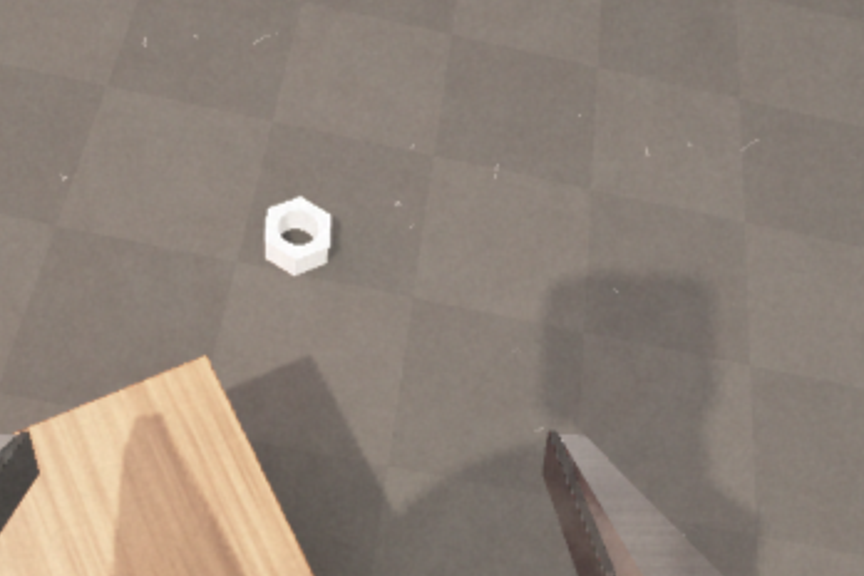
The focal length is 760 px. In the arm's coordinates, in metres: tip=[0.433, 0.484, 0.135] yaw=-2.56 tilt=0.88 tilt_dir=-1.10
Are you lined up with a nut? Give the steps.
Nut: pixel (304, 222)
Going straight down, the gripper lands at: (275, 554)
Gap right in the image ≈ 0.004 m
Gap up in the image ≈ 0.087 m
Image right, in the arm's axes = (cos(yaw), sin(yaw)) = (cos(-2.56), sin(-2.56)) = (-0.836, -0.549)
Image up, in the arm's axes = (-sin(yaw), cos(yaw)) = (0.549, -0.836)
Move = gap right × image right + gap up × image up = 0.004 × (-0.836, -0.549) + 0.087 × (0.549, -0.836) = (0.044, -0.075) m
Goal = tip + move = (0.433, 0.484) + (0.044, -0.075) = (0.477, 0.409) m
Distance to move = √(0.044² + (-0.075)²) = 0.087 m
Lined up (within 0.02 m)? 0.087 ≥ 0.02, so no
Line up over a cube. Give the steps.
Cube: pixel (132, 572)
Going straight down, the gripper lands at: (275, 554)
Gap right in the image ≈ -0.023 m
Gap up in the image ≈ -0.011 m
Image right, in the arm's axes = (cos(yaw), sin(yaw)) = (cos(-2.56), sin(-2.56)) = (-0.836, -0.549)
Image up, in the arm's axes = (-sin(yaw), cos(yaw)) = (0.549, -0.836)
Move = gap right × image right + gap up × image up = -0.023 × (-0.836, -0.549) + (-0.011) × (0.549, -0.836) = (0.013, 0.022) m
Goal = tip + move = (0.433, 0.484) + (0.013, 0.022) = (0.446, 0.506) m
Distance to move = √(0.013² + 0.022²) = 0.026 m
Lined up before moving (within 0.02 m)? 0.026 ≥ 0.02, so no
